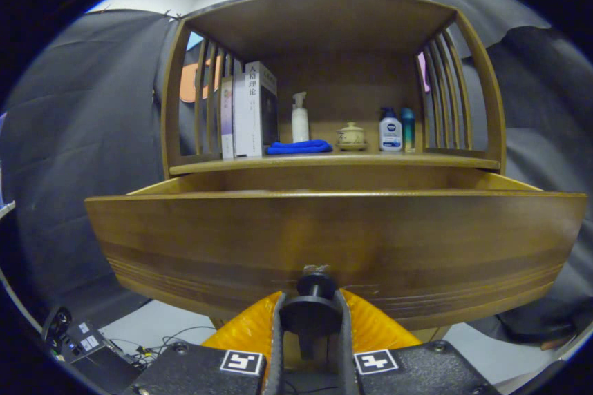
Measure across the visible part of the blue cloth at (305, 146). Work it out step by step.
Actual span ~ 14.0 cm
Edge pixels: (268, 148), (330, 145)
Span in pixels = sqrt((330 - 268)**2 + (148 - 145)**2) = 62 px
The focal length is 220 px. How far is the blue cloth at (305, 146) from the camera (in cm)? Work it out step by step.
Depth = focal length * actual span / span in pixels = 220 * 14.0 / 62 = 49.7 cm
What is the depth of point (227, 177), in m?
0.36
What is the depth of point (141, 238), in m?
0.15
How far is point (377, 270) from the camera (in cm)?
13.6
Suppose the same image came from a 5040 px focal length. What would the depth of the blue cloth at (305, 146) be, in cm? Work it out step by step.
Depth = focal length * actual span / span in pixels = 5040 * 14.0 / 62 = 1138.1 cm
